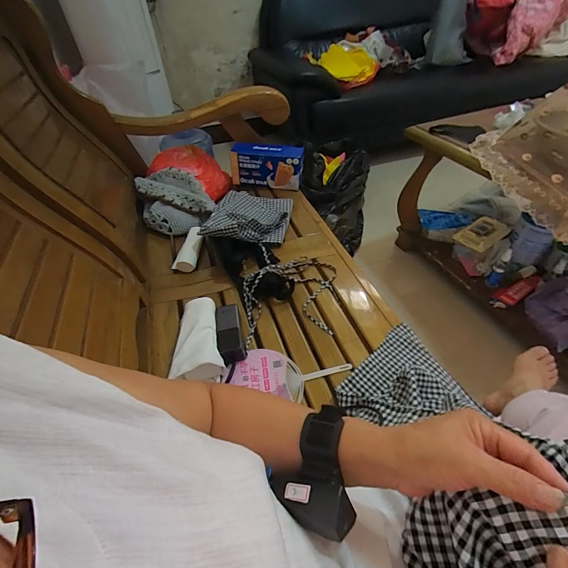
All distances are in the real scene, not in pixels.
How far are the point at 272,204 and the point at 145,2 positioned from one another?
1290mm

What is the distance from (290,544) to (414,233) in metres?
1.227

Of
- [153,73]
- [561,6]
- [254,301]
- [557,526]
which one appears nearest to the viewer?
[557,526]

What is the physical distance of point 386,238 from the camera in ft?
4.551

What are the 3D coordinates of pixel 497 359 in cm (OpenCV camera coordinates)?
(58.6, 20.7, 89.2)

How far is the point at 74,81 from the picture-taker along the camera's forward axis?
1.071 m

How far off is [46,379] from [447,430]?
273mm

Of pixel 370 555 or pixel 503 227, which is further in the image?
pixel 503 227

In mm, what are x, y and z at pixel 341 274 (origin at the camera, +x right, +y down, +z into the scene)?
(152, -24, 855)

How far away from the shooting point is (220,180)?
1139mm

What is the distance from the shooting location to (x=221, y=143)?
7.092ft

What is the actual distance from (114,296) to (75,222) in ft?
0.610

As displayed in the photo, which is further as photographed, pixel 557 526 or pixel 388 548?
pixel 388 548

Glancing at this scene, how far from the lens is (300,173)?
1173 mm

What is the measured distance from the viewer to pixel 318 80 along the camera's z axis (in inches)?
58.18

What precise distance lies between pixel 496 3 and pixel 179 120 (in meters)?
1.919

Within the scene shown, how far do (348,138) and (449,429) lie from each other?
5.504ft

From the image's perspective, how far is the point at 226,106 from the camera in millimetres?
1094

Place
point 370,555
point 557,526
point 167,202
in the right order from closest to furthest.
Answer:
point 557,526, point 370,555, point 167,202

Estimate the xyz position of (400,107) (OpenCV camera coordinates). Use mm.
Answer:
(616, -931, 1713)

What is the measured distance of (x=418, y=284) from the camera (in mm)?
1170

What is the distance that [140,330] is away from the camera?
753mm

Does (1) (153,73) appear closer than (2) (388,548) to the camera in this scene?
No
